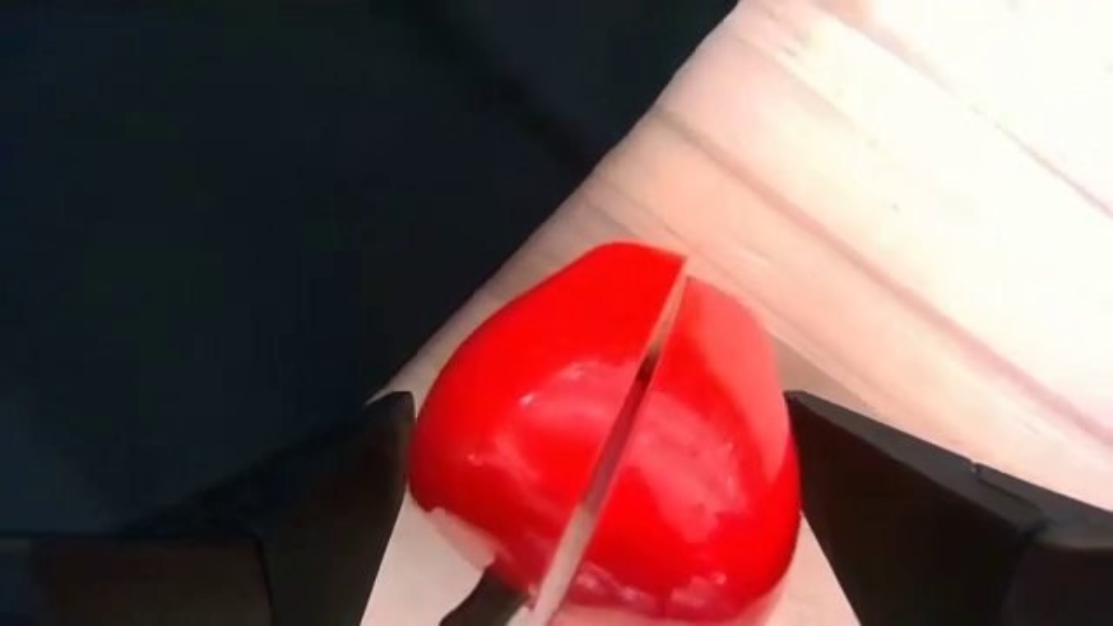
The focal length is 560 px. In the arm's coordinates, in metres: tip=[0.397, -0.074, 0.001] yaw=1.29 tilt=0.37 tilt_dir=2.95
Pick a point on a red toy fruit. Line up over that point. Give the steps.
Red toy fruit: pixel (600, 439)
Spot straight below the gripper: (607, 411)
Gap right in the image: about -0.003 m
Gap up in the image: about 0.003 m
Image right, in the arm's axes = (cos(yaw), sin(yaw)) = (cos(1.29), sin(1.29)) = (0.277, 0.961)
Image up, in the arm's axes = (-sin(yaw), cos(yaw)) = (-0.961, 0.277)
Move = gap right * image right + gap up * image up = -0.003 * (0.277, 0.961) + 0.003 * (-0.961, 0.277) = (-0.004, -0.002) m
New position = tip + move = (0.397, -0.074) + (-0.004, -0.002) = (0.393, -0.076) m
Distance to move = sqrt((-0.004)^2 + (-0.002)^2) = 0.004 m
Lined up already (within 0.02 m)? 0.004 < 0.02, so yes
